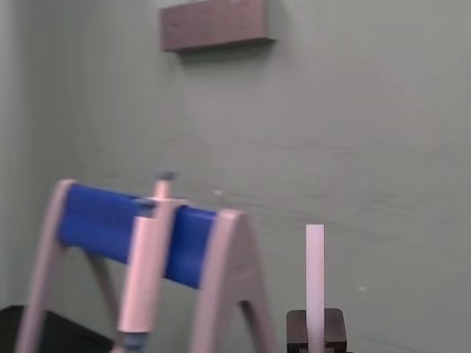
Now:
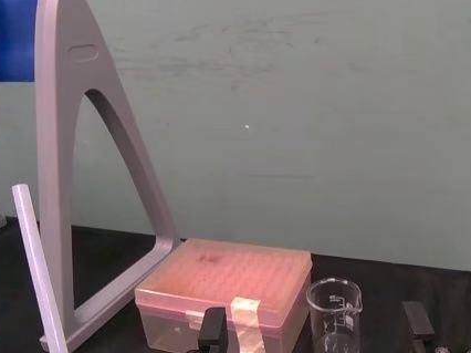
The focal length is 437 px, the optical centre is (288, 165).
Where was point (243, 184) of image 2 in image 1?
[352, 343]
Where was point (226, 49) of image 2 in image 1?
[351, 212]
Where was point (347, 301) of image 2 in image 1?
out of view
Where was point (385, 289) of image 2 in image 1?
out of view
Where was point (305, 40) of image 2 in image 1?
[432, 217]
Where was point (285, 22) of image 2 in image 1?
[413, 198]
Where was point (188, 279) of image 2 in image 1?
out of view
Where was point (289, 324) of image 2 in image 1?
out of view
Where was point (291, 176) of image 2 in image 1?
[403, 346]
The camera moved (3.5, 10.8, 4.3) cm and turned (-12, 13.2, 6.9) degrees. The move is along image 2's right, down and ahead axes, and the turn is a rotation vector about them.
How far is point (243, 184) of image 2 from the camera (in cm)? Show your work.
In image 1: (352, 343)
Lens distortion: small
Without the rotation = (352, 343) rotated by (12, -13.2, -6.9) degrees = (264, 240)
Shift in y = 240 − 184 = 56 px
Pixels from centre = 240 − 165 = 75 px
Depth = (focal length × move down − pixels from centre × move ahead) / shift = (437 × 10.8 − 75 × 4.3) / 56 = (4719.6 − 322.5) / 56 = 4397.1 / 56 = 78.5 cm
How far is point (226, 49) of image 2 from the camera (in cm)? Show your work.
In image 1: (351, 212)
Lens distortion: small
Without the rotation = (351, 212) rotated by (12, -13.2, -6.9) degrees = (249, 118)
Shift in y = 118 − 49 = 69 px
Pixels from centre = 118 − 165 = -47 px
Depth = (focal length × move down − pixels from centre × move ahead) / shift = (437 × 10.8 − (-47) × 4.3) / 69 = (4719.6 − (-202.1)) / 69 = 4921.7 / 69 = 71.3 cm
